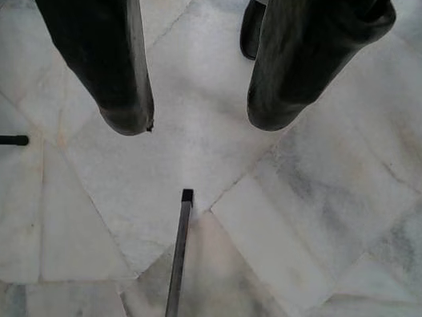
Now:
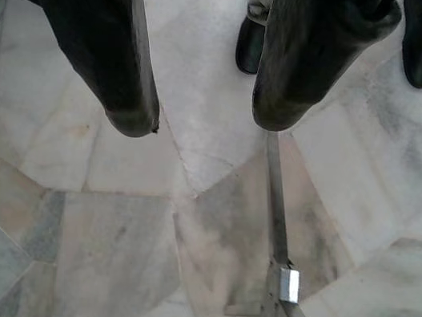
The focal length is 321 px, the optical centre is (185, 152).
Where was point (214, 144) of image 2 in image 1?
[144, 228]
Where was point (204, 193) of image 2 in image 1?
[144, 273]
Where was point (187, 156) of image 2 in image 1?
[123, 242]
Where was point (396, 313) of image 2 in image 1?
out of view
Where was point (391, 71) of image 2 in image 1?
[296, 139]
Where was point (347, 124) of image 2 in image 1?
[263, 195]
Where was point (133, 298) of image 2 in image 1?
out of view
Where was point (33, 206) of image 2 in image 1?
[0, 300]
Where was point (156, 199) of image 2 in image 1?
[103, 283]
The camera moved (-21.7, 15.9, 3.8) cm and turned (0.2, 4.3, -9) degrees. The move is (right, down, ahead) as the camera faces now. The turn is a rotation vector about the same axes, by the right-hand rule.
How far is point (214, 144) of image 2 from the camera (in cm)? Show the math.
In image 1: (144, 228)
Lens distortion: small
Corrected for the turn = (144, 228) rotated by (-0.2, -4.3, 9) degrees = (108, 221)
Shift in x = 108 - 214 = -106 px
Pixels from centre = 108 - 185 = -77 px
Depth = (focal length * move right - pixels from centre * move ahead) / shift = (321 * (-21.7) - (-77) * 3.8) / (-106) = (-6965.7 - (-292.6)) / (-106) = -6673.1 / (-106) = 63.0 cm
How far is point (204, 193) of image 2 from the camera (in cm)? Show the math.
In image 1: (144, 273)
Lens distortion: small
Corrected for the turn = (144, 273) rotated by (-0.2, -4.3, 9) degrees = (100, 266)
Shift in x = 100 - 204 = -104 px
Pixels from centre = 100 - 185 = -85 px
Depth = (focal length * move right - pixels from centre * move ahead) / shift = (321 * (-21.7) - (-85) * 3.8) / (-104) = (-6965.7 - (-323)) / (-104) = -6642.7 / (-104) = 63.9 cm
